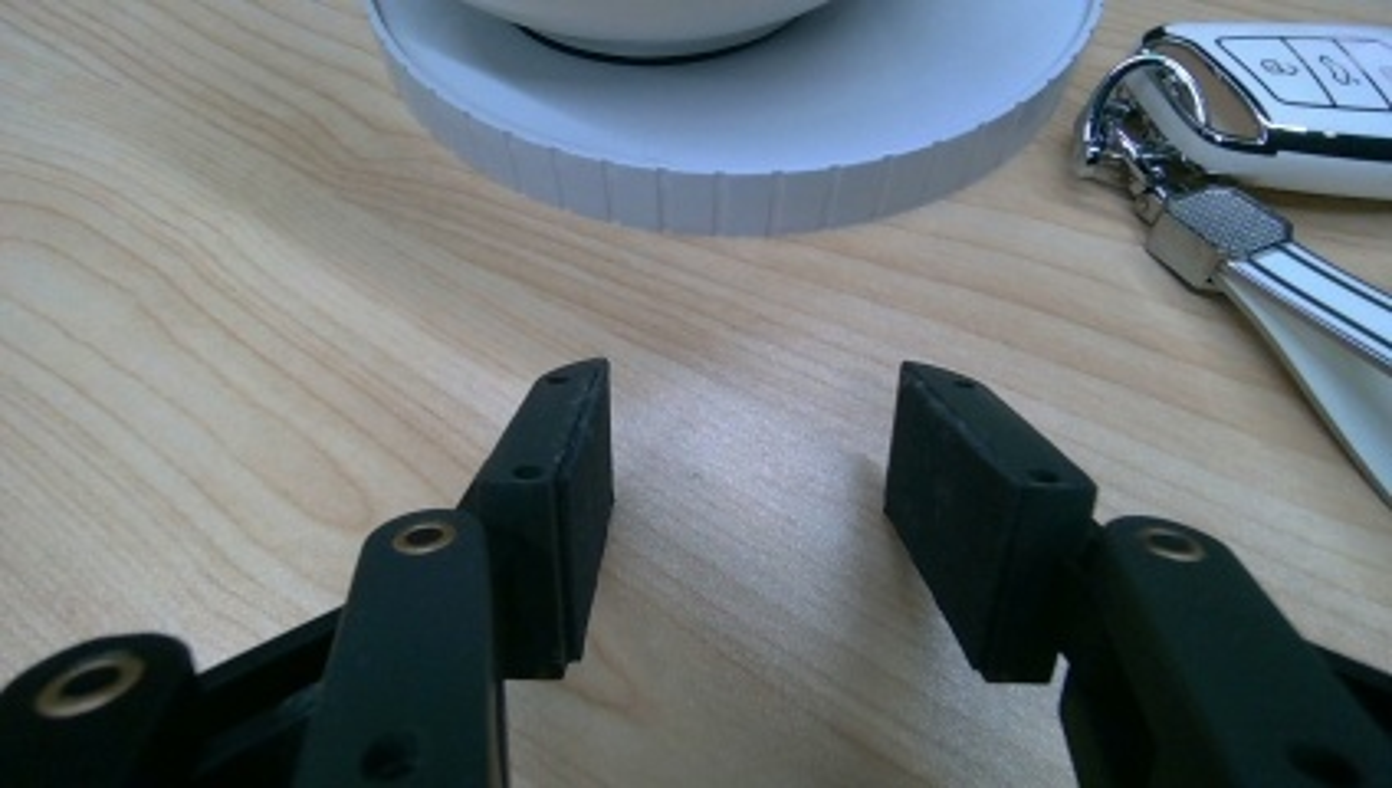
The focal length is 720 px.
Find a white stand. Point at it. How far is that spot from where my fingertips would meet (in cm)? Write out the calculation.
Where the fingertips would meet: at (750, 448), depth ≈ 11.2 cm
White stand: at (740, 162), depth ≈ 12.5 cm
Forward = object depth - fingertip depth = 12.5 - 11.2 = 1.3 cm
Right of the fingertips ≈ -0.1 cm
Down from the fingertips ≈ -4.9 cm
Distance = √(forward² + right² + down²) = √(1.3² + (-0.1)² + (-4.9)²) = 5.1 cm
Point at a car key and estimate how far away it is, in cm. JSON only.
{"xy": [1282, 77], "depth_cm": 12.9}
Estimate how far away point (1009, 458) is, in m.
0.072
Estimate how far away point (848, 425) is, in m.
0.116
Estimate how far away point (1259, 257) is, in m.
0.119
